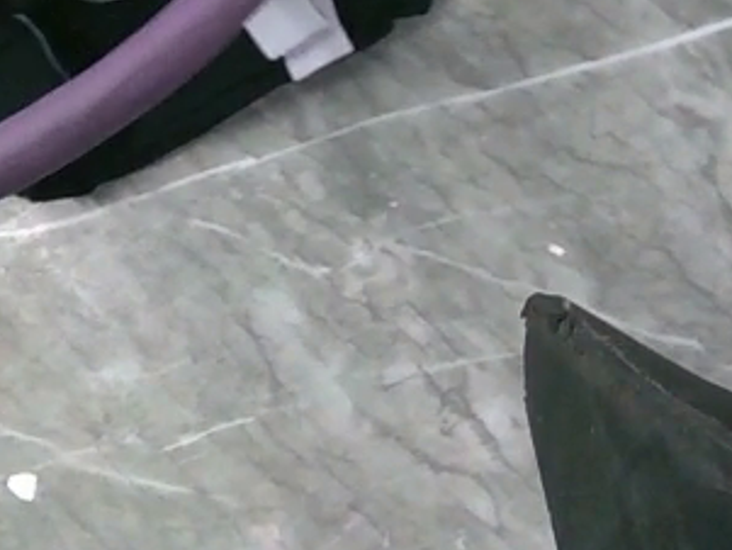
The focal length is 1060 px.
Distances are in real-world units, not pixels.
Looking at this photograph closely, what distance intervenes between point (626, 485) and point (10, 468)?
0.27 metres

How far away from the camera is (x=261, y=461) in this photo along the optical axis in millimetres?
325

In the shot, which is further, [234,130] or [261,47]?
[234,130]

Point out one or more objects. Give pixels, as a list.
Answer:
- underwear (203, 91)

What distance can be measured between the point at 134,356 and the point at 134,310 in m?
0.01

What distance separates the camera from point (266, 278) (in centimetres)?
32.3

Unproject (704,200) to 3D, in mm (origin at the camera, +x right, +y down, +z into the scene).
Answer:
(93, -21, 306)

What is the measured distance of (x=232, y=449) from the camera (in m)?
0.33

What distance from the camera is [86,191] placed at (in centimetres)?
32.7

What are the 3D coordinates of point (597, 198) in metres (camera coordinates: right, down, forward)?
(0.065, -0.022, 0.309)

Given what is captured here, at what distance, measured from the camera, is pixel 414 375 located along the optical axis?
318mm

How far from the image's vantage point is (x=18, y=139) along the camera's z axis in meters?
0.14

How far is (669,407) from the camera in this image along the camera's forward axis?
0.10m

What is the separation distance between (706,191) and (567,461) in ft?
0.63

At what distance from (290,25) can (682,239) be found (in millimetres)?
125

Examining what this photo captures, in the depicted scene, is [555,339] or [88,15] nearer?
[555,339]

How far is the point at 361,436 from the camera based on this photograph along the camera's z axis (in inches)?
12.63

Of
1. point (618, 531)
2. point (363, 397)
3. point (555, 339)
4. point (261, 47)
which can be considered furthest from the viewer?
point (363, 397)
